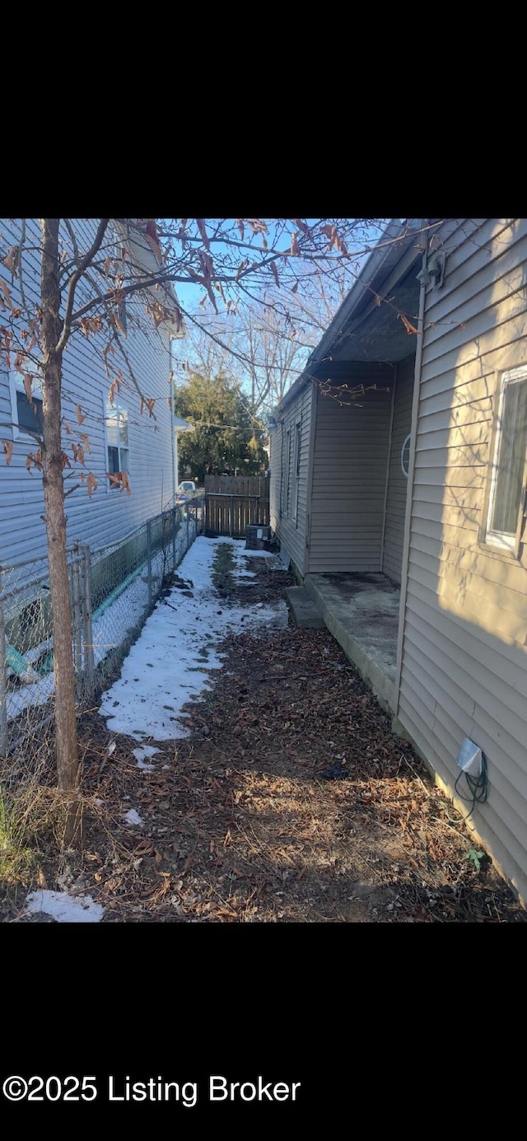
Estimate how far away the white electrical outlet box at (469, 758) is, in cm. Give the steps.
Opposite edges: (468, 738), (466, 775)
Real size ≈ 17.7 cm
Size in pixels = √((468 - 466)² + (775 - 738)²) = 37 px
Focal length ≈ 510 px
Depth = focal length × real size / size in pixels = 510 × 17.7 / 37 = 244.0 cm
